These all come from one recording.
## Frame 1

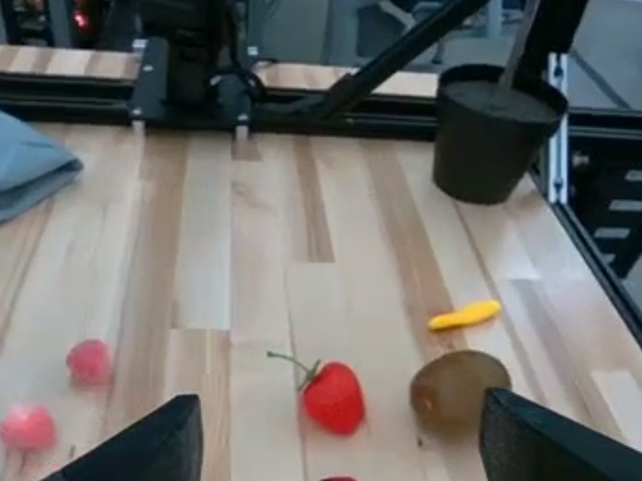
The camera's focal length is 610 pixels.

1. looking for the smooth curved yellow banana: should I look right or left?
right
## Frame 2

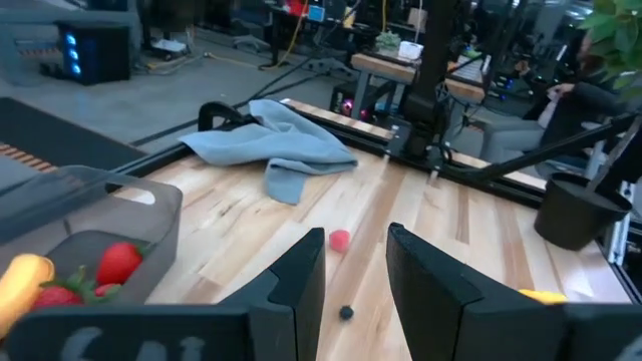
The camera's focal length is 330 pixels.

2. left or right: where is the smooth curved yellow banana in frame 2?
left
